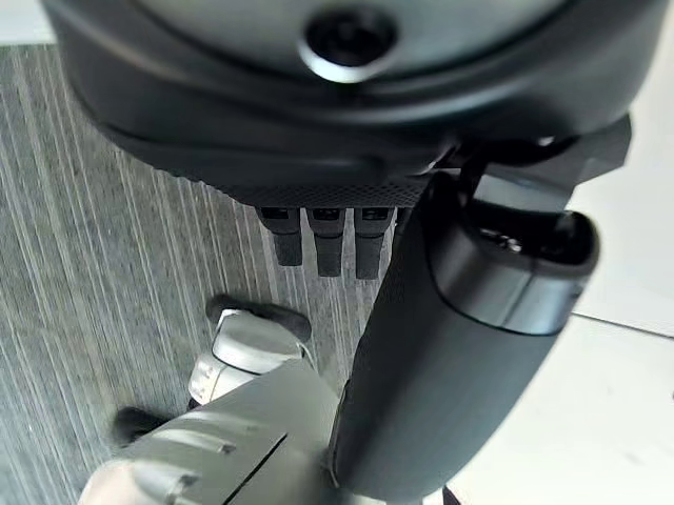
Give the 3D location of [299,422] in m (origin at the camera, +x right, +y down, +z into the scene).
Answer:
(-0.024, 0.071, 0.146)

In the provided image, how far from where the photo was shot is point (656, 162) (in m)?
0.223

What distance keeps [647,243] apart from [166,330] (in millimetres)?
672

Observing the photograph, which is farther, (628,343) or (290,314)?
(290,314)

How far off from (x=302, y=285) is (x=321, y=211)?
1.716ft

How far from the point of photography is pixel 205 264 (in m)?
0.578

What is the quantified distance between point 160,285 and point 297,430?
1.748 ft

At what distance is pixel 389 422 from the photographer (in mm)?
71

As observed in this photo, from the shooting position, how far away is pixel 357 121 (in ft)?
0.168

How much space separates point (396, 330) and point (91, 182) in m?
0.635

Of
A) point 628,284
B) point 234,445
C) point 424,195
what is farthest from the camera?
point 628,284

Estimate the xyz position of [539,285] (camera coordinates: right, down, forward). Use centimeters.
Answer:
(2.8, 0.3, 4.9)

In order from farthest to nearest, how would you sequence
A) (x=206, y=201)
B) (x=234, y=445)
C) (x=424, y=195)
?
(x=206, y=201), (x=234, y=445), (x=424, y=195)

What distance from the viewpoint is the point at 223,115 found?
51mm

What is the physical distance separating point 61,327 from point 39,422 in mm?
187

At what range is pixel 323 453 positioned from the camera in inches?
5.12

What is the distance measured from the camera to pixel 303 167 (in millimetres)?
62

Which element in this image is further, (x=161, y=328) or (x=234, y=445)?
(x=161, y=328)

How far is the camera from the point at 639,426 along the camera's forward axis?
266 millimetres

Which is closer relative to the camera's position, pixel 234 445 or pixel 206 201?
pixel 234 445

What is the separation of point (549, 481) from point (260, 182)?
0.478 m

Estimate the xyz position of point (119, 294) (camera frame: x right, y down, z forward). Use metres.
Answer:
(-0.404, 0.046, 0.553)

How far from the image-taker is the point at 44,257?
0.516m
